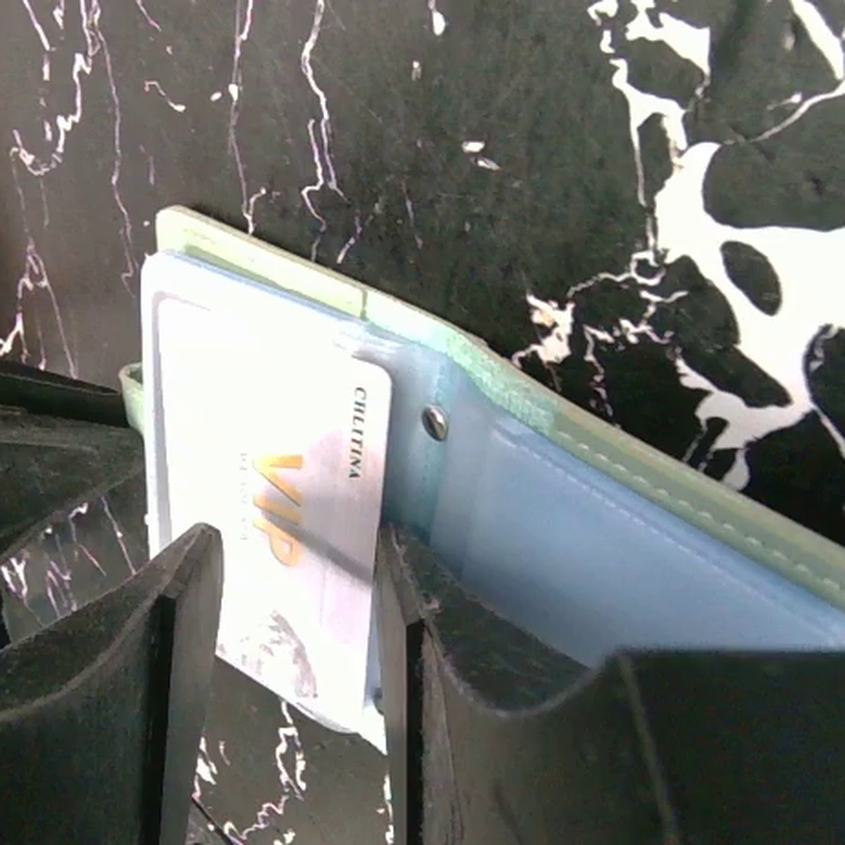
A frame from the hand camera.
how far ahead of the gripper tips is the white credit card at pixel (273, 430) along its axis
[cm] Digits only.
1.8

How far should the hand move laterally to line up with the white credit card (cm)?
left 0.4

